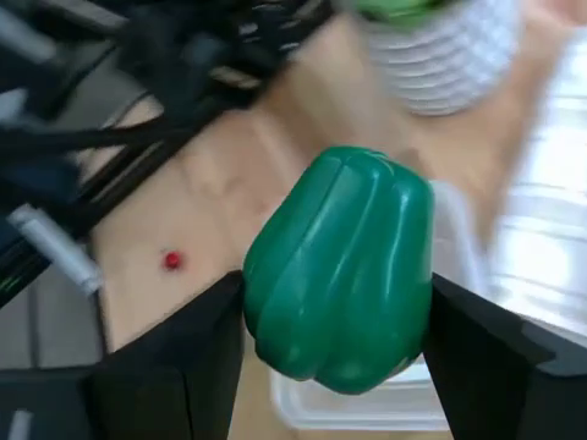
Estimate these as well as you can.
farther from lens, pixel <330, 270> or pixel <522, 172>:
pixel <522, 172>
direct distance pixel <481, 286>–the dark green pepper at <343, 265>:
21.9 centimeters
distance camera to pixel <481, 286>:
26.8 centimeters
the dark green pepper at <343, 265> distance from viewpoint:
8.7 centimeters
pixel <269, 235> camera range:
9.8 centimeters
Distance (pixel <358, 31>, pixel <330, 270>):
30.0 centimeters
